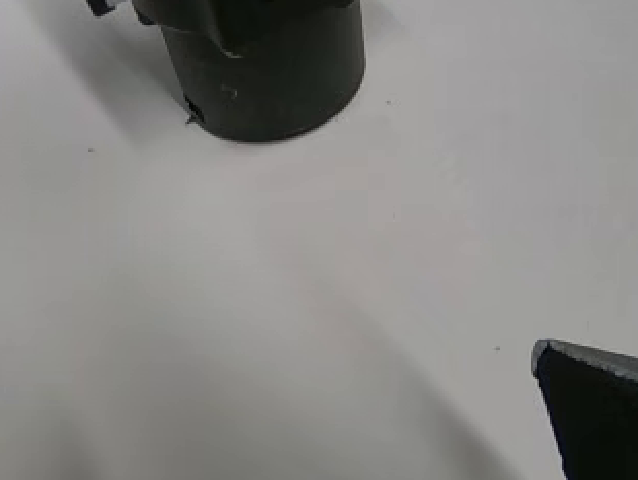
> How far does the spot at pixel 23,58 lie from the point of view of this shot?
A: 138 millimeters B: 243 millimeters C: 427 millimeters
B
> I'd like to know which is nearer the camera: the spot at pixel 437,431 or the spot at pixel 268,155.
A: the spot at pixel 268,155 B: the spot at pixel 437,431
B
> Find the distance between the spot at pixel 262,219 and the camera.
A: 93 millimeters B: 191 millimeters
B
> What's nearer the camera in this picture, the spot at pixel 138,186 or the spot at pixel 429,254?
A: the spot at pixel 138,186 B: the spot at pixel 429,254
B
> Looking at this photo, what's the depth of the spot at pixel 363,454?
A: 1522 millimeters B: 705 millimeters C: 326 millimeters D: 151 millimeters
D
